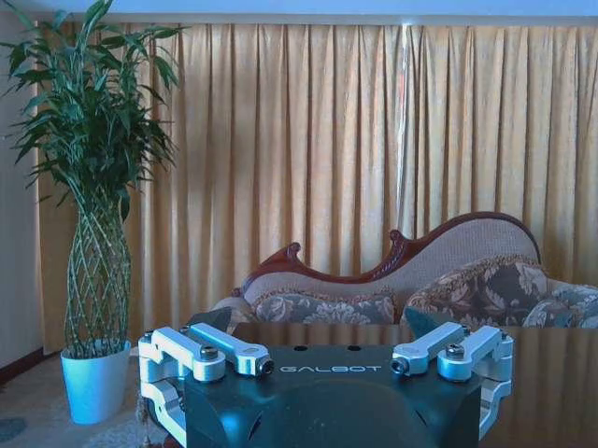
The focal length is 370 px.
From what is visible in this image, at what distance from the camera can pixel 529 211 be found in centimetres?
259.1

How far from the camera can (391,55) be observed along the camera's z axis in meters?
2.52

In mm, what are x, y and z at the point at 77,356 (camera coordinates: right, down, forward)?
(-1145, 651, 1873)

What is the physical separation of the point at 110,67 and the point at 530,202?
2.83 meters

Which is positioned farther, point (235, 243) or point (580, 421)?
point (235, 243)

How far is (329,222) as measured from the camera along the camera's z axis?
257.6 cm

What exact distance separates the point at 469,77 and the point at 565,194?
106.9 centimetres

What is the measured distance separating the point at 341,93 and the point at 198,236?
141.6 centimetres

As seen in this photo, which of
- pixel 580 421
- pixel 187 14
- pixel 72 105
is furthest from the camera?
pixel 187 14

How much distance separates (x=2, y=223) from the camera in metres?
2.28

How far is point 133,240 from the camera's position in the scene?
258.4 cm

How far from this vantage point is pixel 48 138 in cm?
185.9

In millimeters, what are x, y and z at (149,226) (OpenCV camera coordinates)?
(-1059, -20, 2587)

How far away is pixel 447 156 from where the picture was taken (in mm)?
2592

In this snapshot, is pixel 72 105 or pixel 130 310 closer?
pixel 72 105

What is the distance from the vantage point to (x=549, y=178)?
2.60m

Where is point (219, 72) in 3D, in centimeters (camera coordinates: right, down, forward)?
(-56.4, -109.1, 254.5)

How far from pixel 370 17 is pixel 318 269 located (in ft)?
5.64

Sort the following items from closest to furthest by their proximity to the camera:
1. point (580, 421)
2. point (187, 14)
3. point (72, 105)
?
point (580, 421) < point (72, 105) < point (187, 14)

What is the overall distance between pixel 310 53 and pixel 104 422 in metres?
2.53

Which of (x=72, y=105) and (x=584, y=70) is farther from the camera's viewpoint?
(x=584, y=70)

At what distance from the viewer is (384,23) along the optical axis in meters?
2.49

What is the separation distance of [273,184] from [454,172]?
4.214 ft
